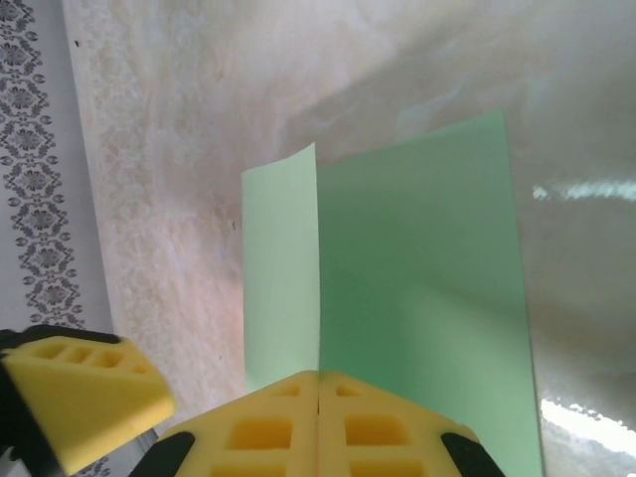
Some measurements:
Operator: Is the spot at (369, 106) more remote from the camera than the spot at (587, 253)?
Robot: yes
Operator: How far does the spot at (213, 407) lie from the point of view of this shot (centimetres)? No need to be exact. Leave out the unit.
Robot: 29
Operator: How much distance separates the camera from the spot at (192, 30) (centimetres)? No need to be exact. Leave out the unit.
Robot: 22
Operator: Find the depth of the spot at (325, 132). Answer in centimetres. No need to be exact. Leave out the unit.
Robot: 14
